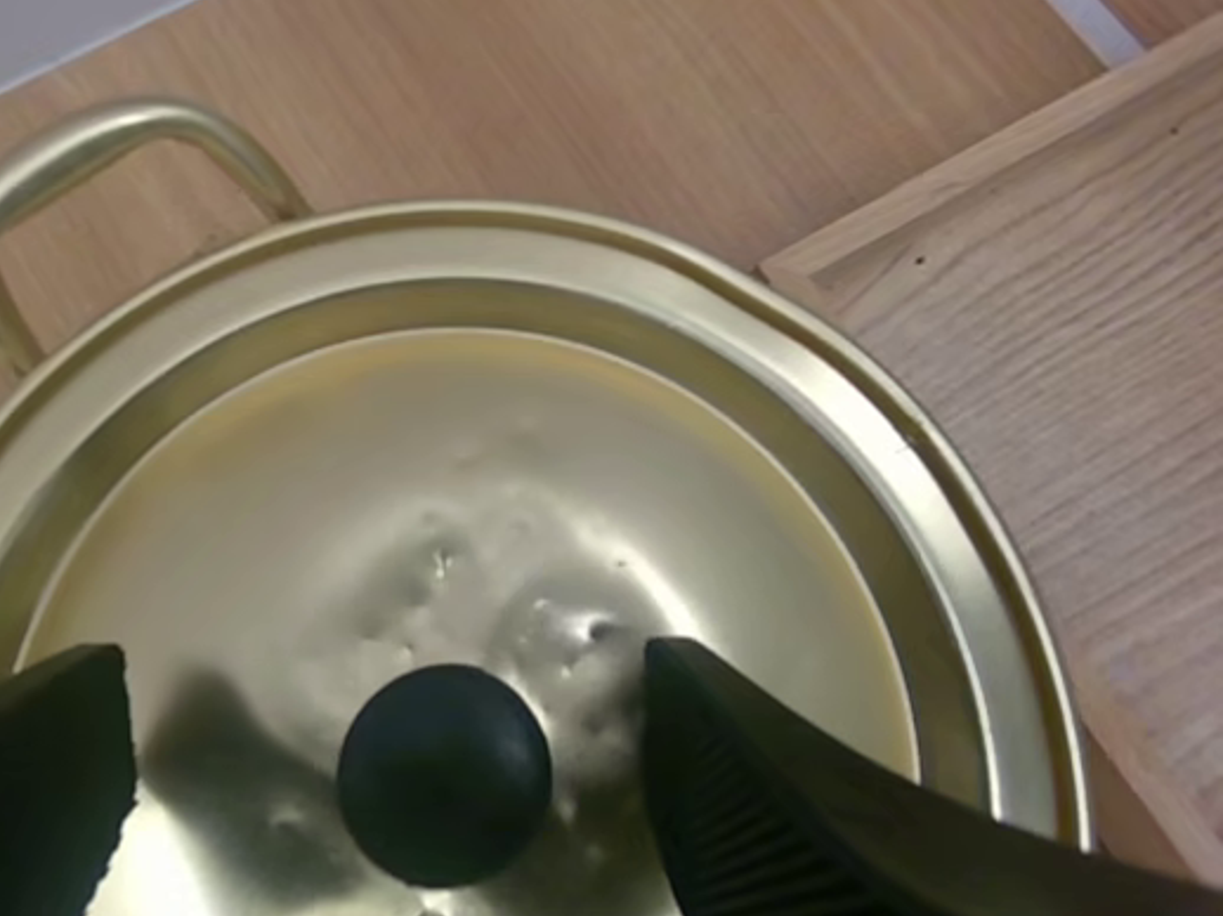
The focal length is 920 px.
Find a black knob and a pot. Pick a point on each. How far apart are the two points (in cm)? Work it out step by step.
Black knob: at (447, 773), depth ≈ 10.9 cm
Pot: at (940, 572), depth ≈ 13.1 cm
Offset in the image plane ≈ 7.3 cm
Depth offset = 13.1 - 10.9 = 2.2 cm
Distance = √(offset in the image plane² + depth offset²) = √(7.3² + 2.2²) = 7.6 cm
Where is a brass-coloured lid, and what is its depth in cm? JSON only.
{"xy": [423, 480], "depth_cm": 13.9}
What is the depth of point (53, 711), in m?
0.10
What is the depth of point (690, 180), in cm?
23.2
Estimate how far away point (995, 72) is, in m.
0.24
